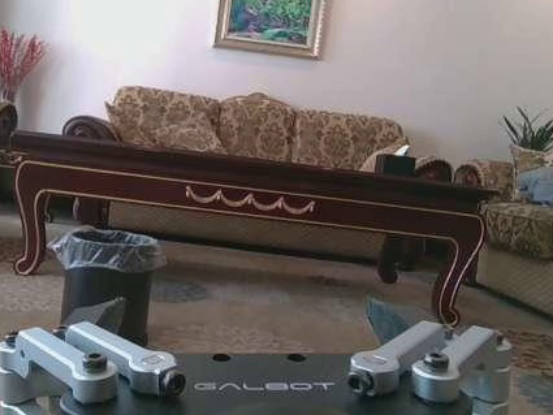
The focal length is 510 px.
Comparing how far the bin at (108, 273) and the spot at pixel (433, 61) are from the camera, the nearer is the bin at (108, 273).
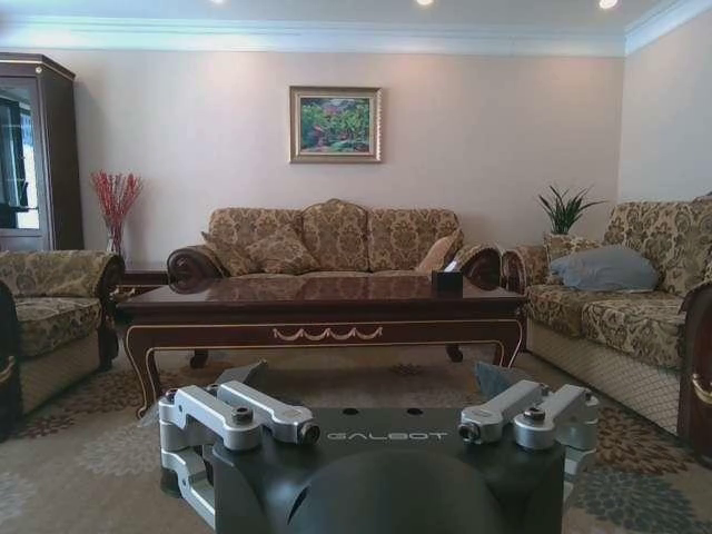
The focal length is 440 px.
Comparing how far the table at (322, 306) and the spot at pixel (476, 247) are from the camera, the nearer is the table at (322, 306).
